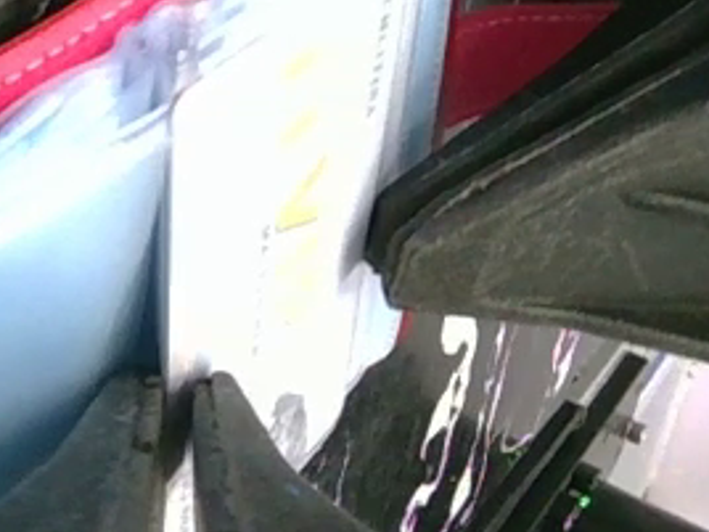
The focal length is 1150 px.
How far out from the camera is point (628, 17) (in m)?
0.18

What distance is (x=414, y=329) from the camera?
25.1 centimetres

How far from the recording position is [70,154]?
0.11 meters

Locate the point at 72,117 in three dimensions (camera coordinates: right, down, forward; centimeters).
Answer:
(-2.8, -1.5, 11.0)

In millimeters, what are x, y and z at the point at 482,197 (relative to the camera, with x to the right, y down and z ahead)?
(18, -10, 170)

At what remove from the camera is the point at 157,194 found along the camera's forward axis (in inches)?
4.95

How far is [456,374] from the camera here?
0.30 metres

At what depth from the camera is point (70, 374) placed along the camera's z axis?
0.404 feet

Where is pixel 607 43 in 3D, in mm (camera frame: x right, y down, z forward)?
(37, -33, 176)

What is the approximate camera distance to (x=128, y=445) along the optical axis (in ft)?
0.36

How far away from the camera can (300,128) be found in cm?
15.1

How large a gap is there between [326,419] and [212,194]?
0.221ft

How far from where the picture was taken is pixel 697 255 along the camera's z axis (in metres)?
0.18

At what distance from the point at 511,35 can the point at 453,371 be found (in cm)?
10.2
